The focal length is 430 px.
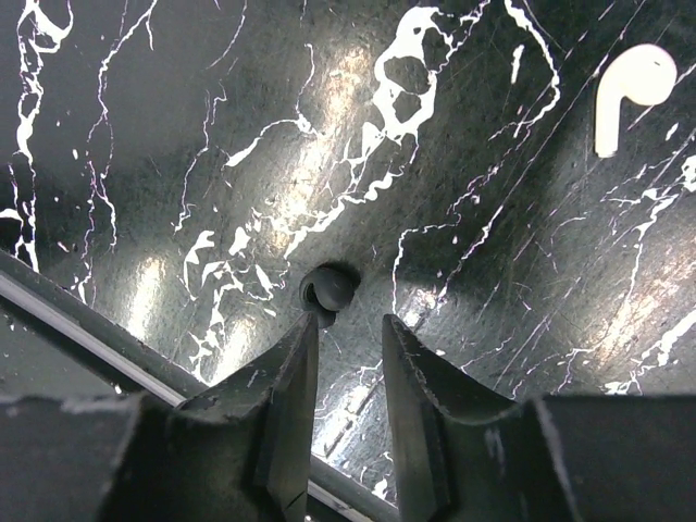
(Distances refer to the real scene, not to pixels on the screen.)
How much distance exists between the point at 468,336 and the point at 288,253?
8.3 cm

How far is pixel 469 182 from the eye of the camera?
15.4 centimetres

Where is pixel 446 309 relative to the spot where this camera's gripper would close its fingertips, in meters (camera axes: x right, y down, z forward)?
(0.040, -0.002, 0.024)

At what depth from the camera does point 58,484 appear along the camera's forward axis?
30 mm

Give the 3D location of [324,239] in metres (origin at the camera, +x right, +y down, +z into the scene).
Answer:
(-0.012, -0.011, 0.179)

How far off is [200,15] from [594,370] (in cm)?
20.4

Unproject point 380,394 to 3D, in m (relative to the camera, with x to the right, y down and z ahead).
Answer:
(0.013, 0.060, 0.197)

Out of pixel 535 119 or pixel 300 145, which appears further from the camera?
pixel 300 145

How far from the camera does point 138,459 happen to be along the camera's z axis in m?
0.034

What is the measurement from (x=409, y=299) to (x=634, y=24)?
0.382 feet

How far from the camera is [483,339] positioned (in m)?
0.173

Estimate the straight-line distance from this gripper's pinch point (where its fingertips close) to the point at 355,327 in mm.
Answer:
41

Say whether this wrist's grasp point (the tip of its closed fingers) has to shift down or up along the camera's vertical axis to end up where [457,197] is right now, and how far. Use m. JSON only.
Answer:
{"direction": "up", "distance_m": 0.044}

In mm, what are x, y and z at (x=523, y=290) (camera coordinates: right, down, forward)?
(65, 10, 161)

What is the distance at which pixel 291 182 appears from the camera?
174 mm

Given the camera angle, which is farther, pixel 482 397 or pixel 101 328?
pixel 101 328

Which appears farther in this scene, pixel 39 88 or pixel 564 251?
pixel 39 88

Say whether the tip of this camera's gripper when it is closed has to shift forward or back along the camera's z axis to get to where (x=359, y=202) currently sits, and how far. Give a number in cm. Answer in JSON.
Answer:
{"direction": "forward", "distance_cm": 1.9}

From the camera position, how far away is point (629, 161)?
0.448 feet

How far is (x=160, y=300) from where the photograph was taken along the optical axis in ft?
0.717

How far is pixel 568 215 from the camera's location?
0.484ft

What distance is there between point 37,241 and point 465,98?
0.233 metres

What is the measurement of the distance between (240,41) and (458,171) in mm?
96

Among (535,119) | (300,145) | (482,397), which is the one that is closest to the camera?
(482,397)

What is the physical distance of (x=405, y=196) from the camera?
6.39 inches

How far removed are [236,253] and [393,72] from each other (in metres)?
0.102

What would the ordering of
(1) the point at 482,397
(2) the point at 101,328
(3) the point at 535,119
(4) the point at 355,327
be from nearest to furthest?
(1) the point at 482,397 → (3) the point at 535,119 → (4) the point at 355,327 → (2) the point at 101,328
